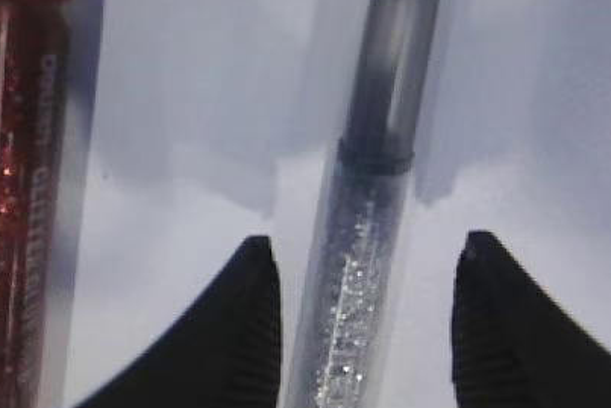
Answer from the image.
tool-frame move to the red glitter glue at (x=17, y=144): left 58 mm, up 14 mm, forward 14 mm
